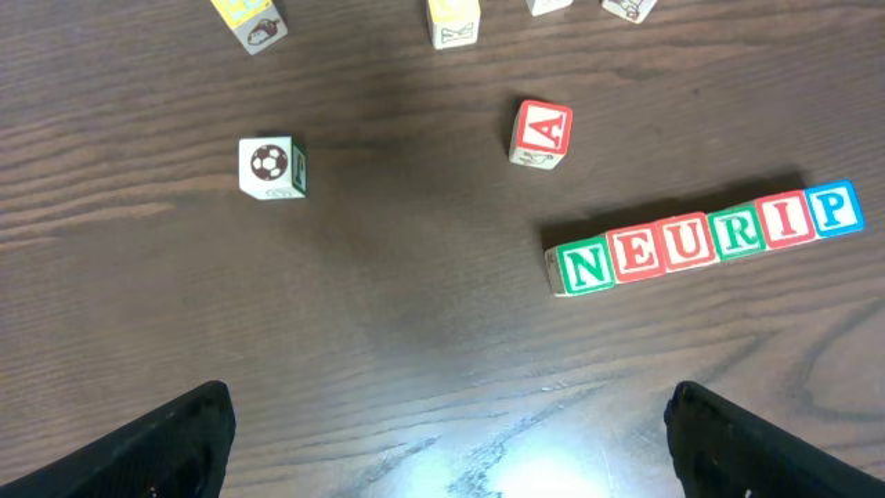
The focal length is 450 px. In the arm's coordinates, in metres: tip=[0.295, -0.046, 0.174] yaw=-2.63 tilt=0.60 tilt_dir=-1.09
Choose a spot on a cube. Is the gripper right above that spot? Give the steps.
Cube: pixel (452, 29)
Going straight down, the gripper lands at: (436, 347)
Error right in the picture: about 0.008 m
Error up in the picture: about 0.194 m
Picture right, in the arm's axes = (cos(yaw), sin(yaw)) = (cos(-2.63), sin(-2.63)) = (-0.872, -0.490)
Picture up, in the arm's axes = (-sin(yaw), cos(yaw)) = (0.490, -0.872)
Move = error right * picture right + error up * picture up = 0.008 * (-0.872, -0.490) + 0.194 * (0.490, -0.872) = (0.088, -0.173) m
New position = tip + move = (0.295, -0.046) + (0.088, -0.173) = (0.383, -0.219) m
Length of the move = sqrt(0.088^2 + (-0.173)^2) = 0.194 m
Lined up (within 0.02 m)? 0.194 >= 0.02, so no
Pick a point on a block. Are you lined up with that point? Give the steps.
Block: pixel (271, 157)
Going straight down, the gripper lands at: (436, 347)
Error right in the picture: about -0.094 m
Error up in the picture: about 0.108 m
Picture right, in the arm's axes = (cos(yaw), sin(yaw)) = (cos(-2.63), sin(-2.63)) = (-0.872, -0.490)
Picture up, in the arm's axes = (-sin(yaw), cos(yaw)) = (0.490, -0.872)
Move = error right * picture right + error up * picture up = -0.094 * (-0.872, -0.490) + 0.108 * (0.490, -0.872) = (0.135, -0.048) m
New position = tip + move = (0.295, -0.046) + (0.135, -0.048) = (0.430, -0.094) m
Length of the move = sqrt(0.135^2 + (-0.048)^2) = 0.143 m
Lined up (within 0.02 m)? 0.143 >= 0.02, so no
